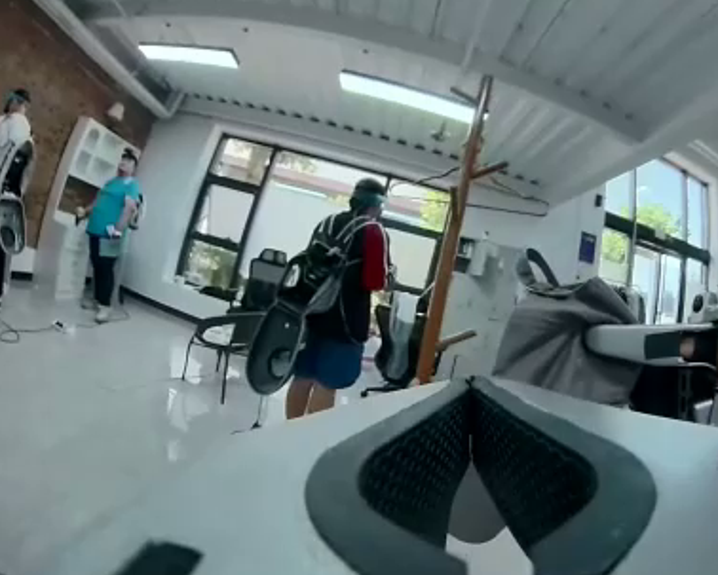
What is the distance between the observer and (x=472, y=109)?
1.786 meters

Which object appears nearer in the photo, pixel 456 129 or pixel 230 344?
pixel 230 344

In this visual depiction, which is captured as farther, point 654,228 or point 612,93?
point 654,228

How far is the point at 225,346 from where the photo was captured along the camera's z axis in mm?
2329

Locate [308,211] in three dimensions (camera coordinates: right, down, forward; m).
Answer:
(-0.752, -1.069, 4.174)

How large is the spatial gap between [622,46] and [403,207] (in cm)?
320.3

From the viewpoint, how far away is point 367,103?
2846 mm

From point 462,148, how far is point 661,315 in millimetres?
4886

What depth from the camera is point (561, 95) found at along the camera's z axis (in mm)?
1489

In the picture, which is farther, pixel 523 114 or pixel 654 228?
pixel 654 228

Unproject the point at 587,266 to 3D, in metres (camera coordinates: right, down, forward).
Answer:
(3.331, -0.204, 3.345)

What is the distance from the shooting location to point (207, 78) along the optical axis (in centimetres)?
319.3

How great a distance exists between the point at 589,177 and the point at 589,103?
1.128 m

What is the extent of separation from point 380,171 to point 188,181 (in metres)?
2.877

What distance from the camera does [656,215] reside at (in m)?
3.359

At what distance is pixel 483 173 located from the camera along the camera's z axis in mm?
566

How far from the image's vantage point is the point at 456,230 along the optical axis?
23.22 inches

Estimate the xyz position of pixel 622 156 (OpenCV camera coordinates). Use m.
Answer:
(2.361, -1.173, 1.709)

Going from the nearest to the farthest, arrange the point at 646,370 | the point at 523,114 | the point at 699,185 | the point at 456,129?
1. the point at 646,370
2. the point at 523,114
3. the point at 456,129
4. the point at 699,185

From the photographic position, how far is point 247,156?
4.254 m

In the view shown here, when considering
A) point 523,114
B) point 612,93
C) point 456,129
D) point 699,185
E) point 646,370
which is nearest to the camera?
point 646,370

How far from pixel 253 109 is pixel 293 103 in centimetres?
85.6

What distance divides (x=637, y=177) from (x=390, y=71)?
16.476 ft
